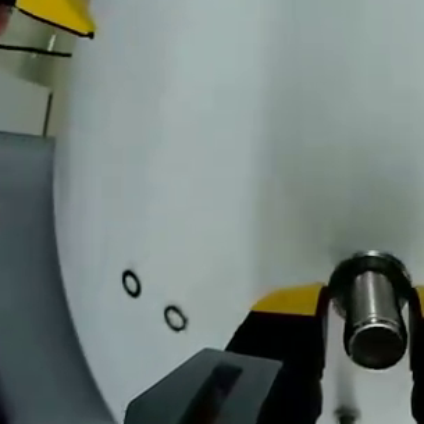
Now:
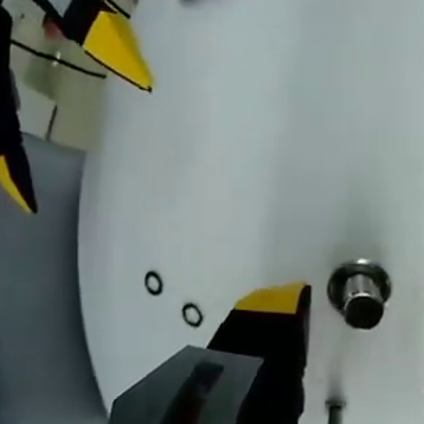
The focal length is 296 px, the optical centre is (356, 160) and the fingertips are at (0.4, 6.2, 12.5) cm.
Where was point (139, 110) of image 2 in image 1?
[108, 88]
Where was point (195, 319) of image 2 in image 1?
[178, 322]
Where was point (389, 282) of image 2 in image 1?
[407, 274]
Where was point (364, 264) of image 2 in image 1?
[375, 257]
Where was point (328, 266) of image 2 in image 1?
[332, 262]
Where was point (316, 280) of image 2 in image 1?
[323, 278]
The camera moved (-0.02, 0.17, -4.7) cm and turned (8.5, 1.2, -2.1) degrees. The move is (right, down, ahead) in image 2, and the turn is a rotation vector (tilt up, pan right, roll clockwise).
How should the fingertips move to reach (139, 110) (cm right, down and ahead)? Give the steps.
Match in image 1: (108, 88)
Lens distortion: too large to triangulate
Estimated depth ≈ 20.6 cm
Right of the camera ≈ -19.1 cm
Down from the camera ≈ -4.4 cm
Offset = (right, down, depth) − fingertips = (-19.1, -4.4, 20.6) − (0.4, 6.2, 12.5) = (-19.5, -10.6, 8.1) cm
Is that point where the fingertips would close? no
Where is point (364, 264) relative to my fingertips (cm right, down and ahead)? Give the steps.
Match in image 1: (375, 257)
Lens distortion: small
Without the rotation = (375, 257) rotated by (-8.5, -1.2, 2.1) degrees = (365, 309)
Parallax in y = 309 − 264 = 45 px
Pixels from centre = 309 − 160 = 149 px
Depth = (focal length × move down − pixels from centre × move ahead) / parallax = (296 × 0.17 − 149 × (-4.7)) / 45 = (50.32 − (-700.3)) / 45 = 750.62 / 45 = 16.7 cm
Right of the camera ≈ 0.5 cm
Down from the camera ≈ 6.2 cm
Offset = (right, down, depth) − fingertips = (0.5, 6.2, 16.7) − (0.4, 6.2, 12.5) = (0.1, 0.0, 4.2) cm
Is that point where the fingertips would close? no
